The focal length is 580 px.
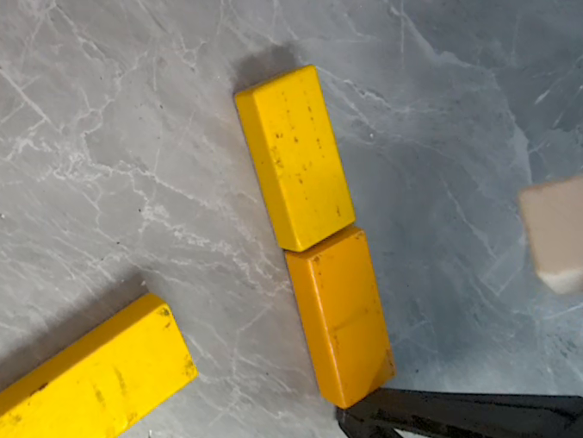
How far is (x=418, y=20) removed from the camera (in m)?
0.27

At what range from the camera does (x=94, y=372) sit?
0.600ft

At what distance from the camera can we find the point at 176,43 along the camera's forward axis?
8.03 inches

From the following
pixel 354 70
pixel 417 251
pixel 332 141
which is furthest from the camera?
pixel 417 251

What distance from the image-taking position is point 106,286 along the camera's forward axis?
0.20 m

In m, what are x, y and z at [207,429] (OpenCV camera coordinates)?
(-0.034, 0.076, 0.228)

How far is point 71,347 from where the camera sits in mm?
189

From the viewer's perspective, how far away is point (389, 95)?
0.877 ft

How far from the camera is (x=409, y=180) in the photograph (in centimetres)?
27.8

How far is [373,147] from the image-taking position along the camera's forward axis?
26.4cm

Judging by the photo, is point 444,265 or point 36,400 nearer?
point 36,400

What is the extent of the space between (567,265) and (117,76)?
5.64 inches

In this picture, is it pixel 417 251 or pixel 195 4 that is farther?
pixel 417 251

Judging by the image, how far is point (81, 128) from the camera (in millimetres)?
185

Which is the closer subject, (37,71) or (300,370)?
(37,71)

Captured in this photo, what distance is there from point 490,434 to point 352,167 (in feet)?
0.33

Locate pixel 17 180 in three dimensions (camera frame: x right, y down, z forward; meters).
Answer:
(-0.088, -0.012, 0.173)

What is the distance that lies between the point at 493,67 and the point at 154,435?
0.22m

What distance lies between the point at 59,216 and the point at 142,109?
0.05m

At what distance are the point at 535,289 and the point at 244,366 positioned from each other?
16.6 centimetres

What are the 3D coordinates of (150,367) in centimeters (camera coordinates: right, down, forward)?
(-4.8, 4.7, 19.4)

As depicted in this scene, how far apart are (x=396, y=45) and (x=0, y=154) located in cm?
17.3

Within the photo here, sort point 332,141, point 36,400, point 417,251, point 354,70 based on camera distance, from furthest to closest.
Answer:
point 417,251 → point 354,70 → point 332,141 → point 36,400
